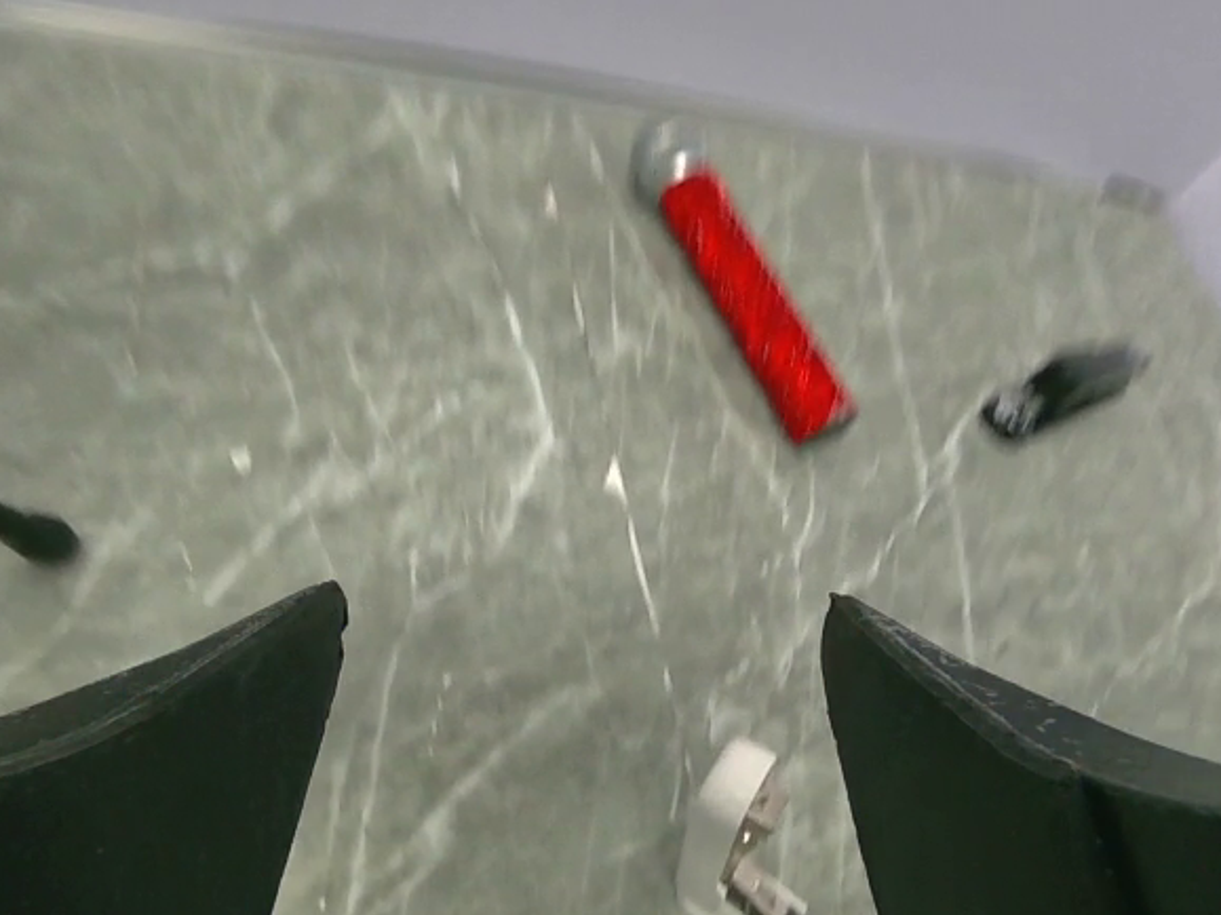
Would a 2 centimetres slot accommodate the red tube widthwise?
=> nope
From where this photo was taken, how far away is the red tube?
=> 48.0 centimetres
